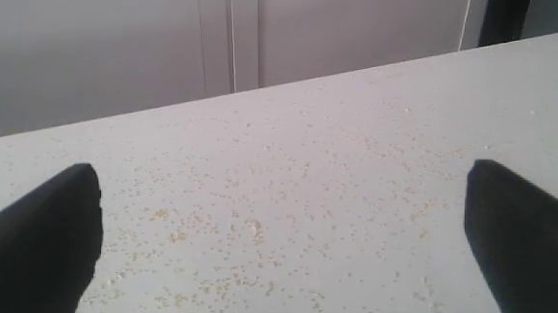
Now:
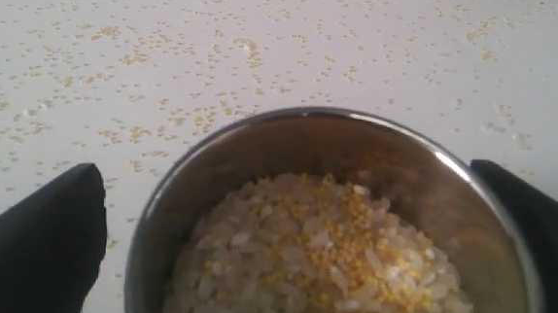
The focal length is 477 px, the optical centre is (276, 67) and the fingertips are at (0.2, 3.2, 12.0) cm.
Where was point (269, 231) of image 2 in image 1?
out of view
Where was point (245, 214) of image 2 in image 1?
out of view
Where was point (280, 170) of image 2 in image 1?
out of view
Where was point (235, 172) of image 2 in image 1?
out of view
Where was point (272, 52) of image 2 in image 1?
[271, 230]
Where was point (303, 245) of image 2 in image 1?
out of view
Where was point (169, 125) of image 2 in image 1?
[199, 293]
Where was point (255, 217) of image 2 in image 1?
out of view
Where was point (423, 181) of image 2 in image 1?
out of view
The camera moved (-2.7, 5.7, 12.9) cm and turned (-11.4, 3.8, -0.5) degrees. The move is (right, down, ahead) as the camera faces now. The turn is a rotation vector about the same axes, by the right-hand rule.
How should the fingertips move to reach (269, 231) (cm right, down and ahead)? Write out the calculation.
Match in image 1: out of view, so can't triangulate
Depth by eye ≈ 10.1 cm
Right of the camera = (x − centre x) × depth / focal length = (269 − 276) × 10.1 / 477 = -0.1 cm
Down from the camera = (y − centre y) × depth / focal length = (231 − 67) × 10.1 / 477 = 3.5 cm
From the fingertips = (right, down, depth) − fingertips = (-0.1, 3.5, 10.1) − (0.2, 3.2, 12.0) = (-0.3, 0.3, -1.9) cm
Between the fingers? yes
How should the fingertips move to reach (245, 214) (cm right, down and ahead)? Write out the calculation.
Match in image 1: out of view, so can't triangulate
Depth by eye ≈ 10.5 cm
Right of the camera = (x − centre x) × depth / focal length = (245 − 276) × 10.5 / 477 = -0.7 cm
Down from the camera = (y − centre y) × depth / focal length = (214 − 67) × 10.5 / 477 = 3.2 cm
From the fingertips = (right, down, depth) − fingertips = (-0.7, 3.2, 10.5) − (0.2, 3.2, 12.0) = (-0.9, 0.0, -1.5) cm
Between the fingers? yes
